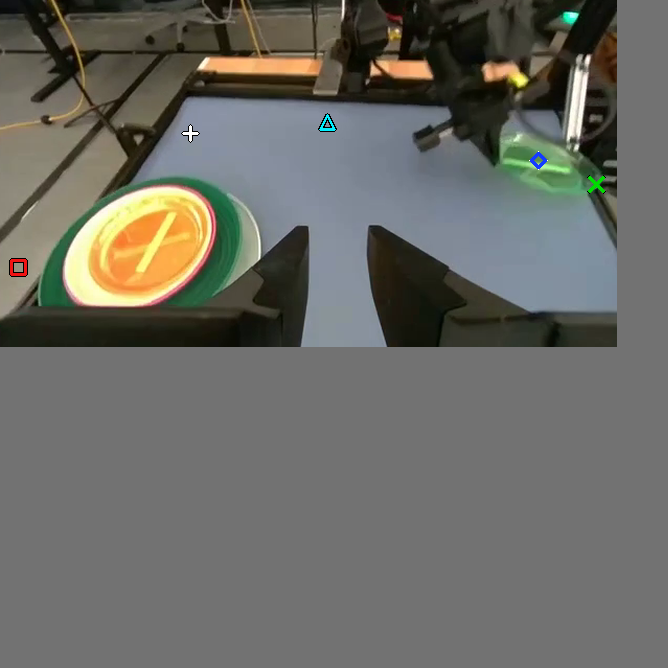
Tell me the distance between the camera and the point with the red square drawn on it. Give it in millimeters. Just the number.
1503
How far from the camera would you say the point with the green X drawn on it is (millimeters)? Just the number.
509
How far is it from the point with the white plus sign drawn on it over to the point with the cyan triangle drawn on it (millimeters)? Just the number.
266
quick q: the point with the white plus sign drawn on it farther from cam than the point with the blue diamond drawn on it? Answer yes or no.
yes
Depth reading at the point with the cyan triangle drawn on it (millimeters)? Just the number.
650
